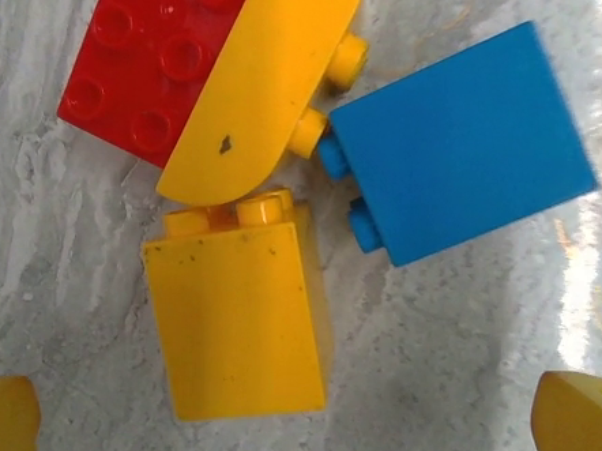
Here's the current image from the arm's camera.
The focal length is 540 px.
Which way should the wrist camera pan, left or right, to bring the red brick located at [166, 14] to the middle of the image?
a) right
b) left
b

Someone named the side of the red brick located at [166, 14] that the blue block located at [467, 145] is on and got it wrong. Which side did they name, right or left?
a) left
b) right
a

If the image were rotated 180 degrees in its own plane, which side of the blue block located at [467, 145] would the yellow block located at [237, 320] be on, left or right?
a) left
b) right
b

